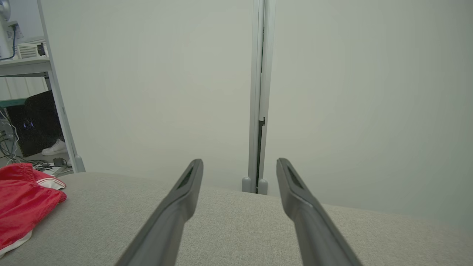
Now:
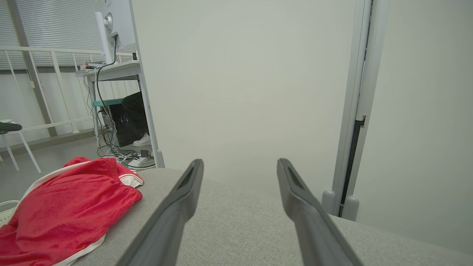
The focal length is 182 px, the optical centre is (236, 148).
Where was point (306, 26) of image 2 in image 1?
[218, 44]
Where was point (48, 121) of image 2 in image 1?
out of view
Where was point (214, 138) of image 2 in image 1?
[142, 140]
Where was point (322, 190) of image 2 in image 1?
[241, 178]
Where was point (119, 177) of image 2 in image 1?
[37, 182]
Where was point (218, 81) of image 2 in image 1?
[144, 85]
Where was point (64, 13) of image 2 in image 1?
out of view
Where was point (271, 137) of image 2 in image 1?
[197, 136]
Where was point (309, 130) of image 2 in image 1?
[227, 129]
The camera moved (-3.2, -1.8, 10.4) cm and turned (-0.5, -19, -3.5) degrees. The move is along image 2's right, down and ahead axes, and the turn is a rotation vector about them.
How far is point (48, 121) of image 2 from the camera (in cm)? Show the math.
Same point in image 1: out of view, so can't triangulate
Depth ≈ 228.0 cm
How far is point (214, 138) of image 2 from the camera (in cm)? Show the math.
Same point in image 1: (142, 140)
Lens distortion: small
Without the rotation = (142, 140) rotated by (0.5, 19, 3.5) degrees = (210, 136)
Parallax in x = 210 - 214 = -4 px, too small to triangulate
Depth ≈ 84.7 cm
